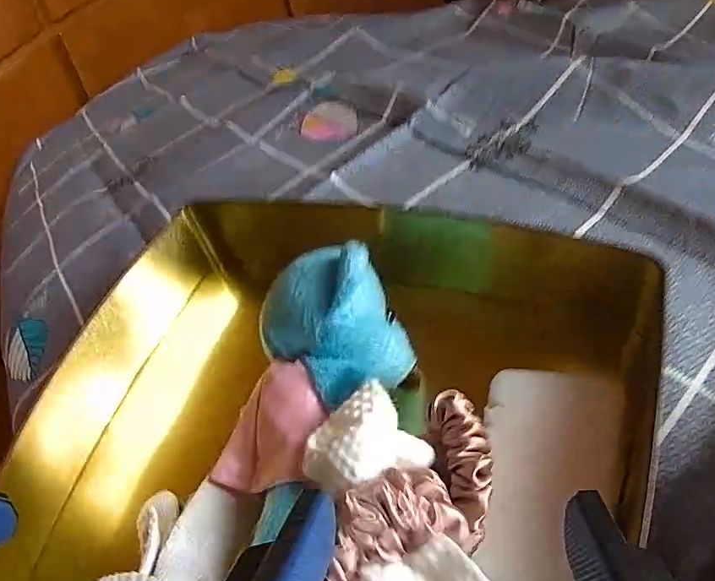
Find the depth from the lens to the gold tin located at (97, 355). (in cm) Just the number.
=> 27.1
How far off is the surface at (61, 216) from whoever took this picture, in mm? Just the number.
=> 482
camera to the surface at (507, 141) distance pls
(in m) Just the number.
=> 0.362
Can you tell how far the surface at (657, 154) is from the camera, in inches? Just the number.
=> 12.5
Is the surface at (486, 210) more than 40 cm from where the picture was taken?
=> no
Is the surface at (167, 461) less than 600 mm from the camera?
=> yes
